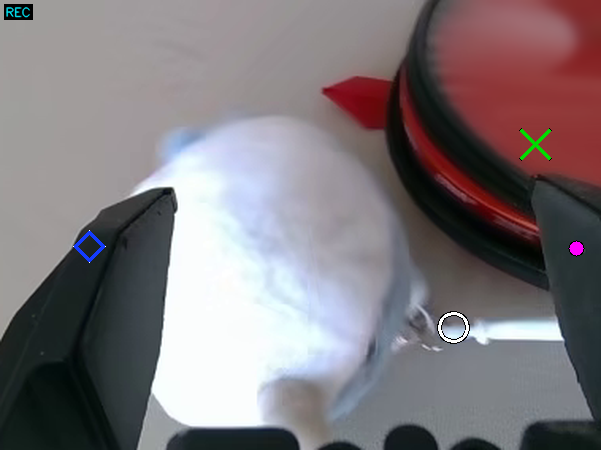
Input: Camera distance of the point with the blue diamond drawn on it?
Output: around 9.5 cm
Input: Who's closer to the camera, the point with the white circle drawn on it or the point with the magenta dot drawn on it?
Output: the point with the magenta dot drawn on it
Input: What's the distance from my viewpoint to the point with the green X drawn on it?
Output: around 20.4 cm
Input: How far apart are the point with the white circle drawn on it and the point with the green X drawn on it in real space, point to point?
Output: around 6.6 cm
